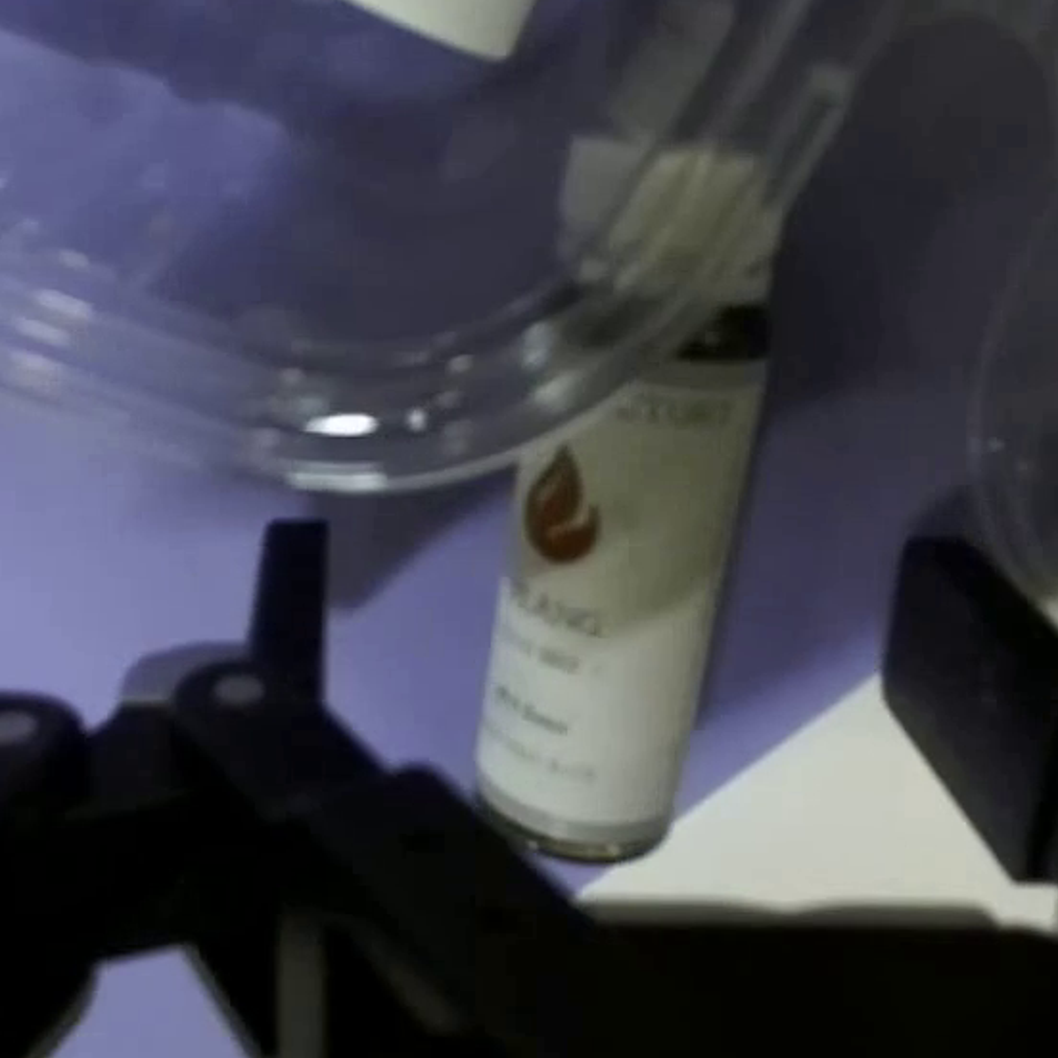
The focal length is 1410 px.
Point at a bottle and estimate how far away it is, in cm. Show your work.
Location: (608, 620)
Opposite edges: (560, 857), (653, 368)
Span in the image = sqrt((653 - 560)^2 + (857 - 368)^2) = 498 px
Physical span ≈ 5.9 cm
Distance from the camera = focal length * physical span / span in the image = 1410 * 5.9 / 498 = 16.7 cm
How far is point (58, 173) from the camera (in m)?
0.167
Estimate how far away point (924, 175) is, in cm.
15.8
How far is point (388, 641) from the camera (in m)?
0.181
